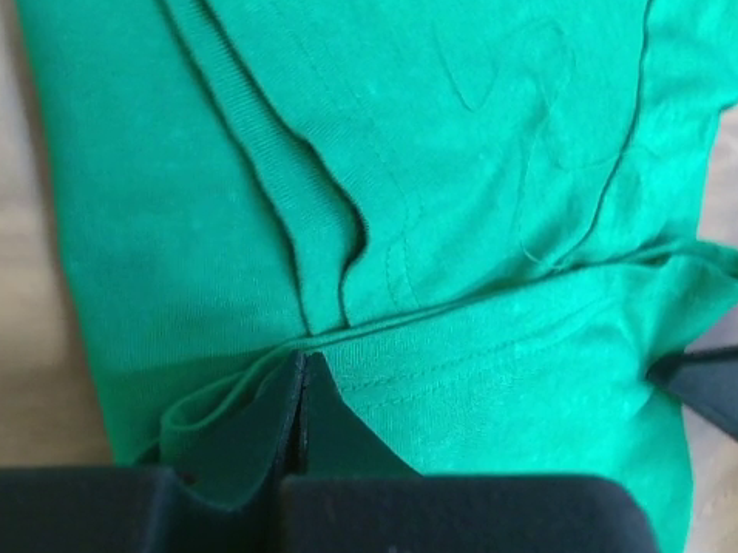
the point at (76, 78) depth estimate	0.11 m
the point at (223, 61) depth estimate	0.12 m
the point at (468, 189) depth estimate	0.17 m
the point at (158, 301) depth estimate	0.12 m
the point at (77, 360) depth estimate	0.12 m
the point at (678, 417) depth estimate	0.28 m
